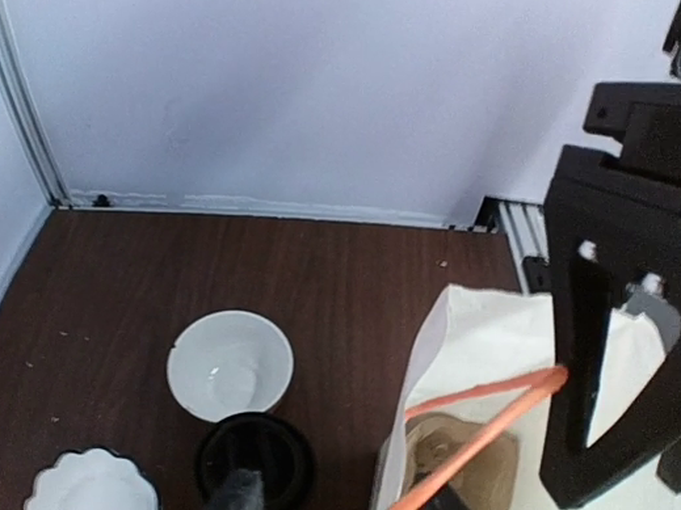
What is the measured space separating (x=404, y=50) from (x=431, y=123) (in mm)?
113

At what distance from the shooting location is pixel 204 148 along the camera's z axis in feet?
1.99

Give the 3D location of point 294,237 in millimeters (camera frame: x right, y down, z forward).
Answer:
(-61, -23, 584)

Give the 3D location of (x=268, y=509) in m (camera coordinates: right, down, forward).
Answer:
(-0.047, 0.167, 0.255)

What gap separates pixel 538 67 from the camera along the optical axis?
495 millimetres

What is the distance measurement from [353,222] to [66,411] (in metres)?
0.44

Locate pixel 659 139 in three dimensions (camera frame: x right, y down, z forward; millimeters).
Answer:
(64, -24, 71)

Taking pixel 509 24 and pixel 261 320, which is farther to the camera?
pixel 509 24

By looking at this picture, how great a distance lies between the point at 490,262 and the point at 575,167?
50.5cm

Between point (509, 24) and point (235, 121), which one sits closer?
point (509, 24)

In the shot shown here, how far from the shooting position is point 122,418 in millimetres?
399

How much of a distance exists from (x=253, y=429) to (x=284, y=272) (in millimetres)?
276

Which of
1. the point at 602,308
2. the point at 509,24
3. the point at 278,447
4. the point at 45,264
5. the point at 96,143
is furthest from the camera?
the point at 96,143

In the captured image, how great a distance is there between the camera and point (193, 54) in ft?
1.63

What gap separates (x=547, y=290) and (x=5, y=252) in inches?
30.26

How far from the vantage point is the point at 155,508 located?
12.17 inches

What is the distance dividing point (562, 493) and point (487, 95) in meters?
0.54

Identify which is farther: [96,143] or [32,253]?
[96,143]

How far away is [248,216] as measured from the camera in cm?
60.8

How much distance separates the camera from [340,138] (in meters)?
0.59

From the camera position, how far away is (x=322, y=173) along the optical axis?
2.091 ft

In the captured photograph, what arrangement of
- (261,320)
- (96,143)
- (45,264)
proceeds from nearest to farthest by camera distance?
(261,320) → (45,264) → (96,143)

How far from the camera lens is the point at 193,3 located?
0.45 m
